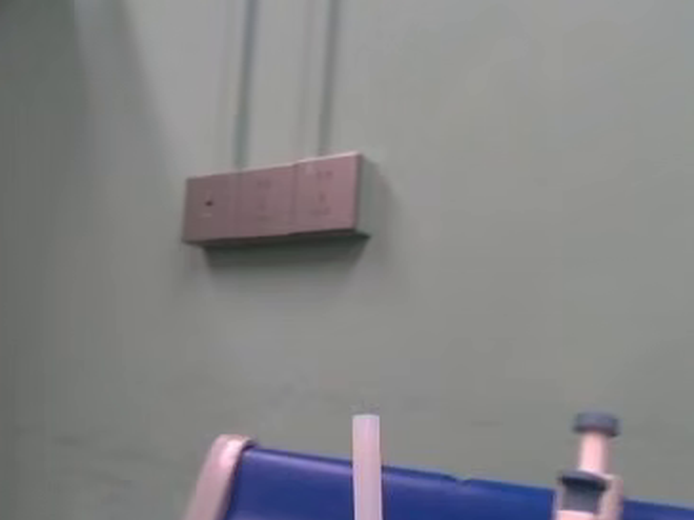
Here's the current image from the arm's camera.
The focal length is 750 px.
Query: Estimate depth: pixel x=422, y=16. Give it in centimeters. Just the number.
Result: 90.5
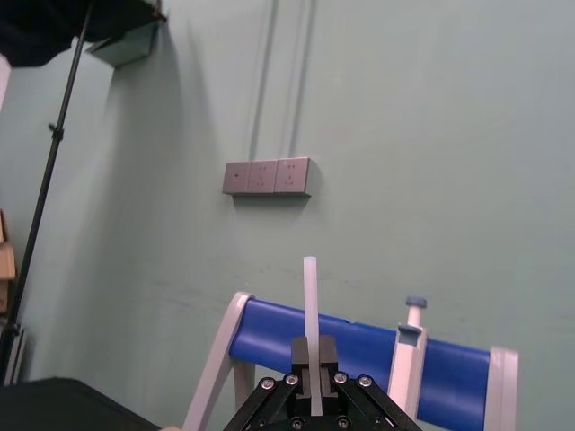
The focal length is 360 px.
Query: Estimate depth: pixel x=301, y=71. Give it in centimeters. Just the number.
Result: 97.1
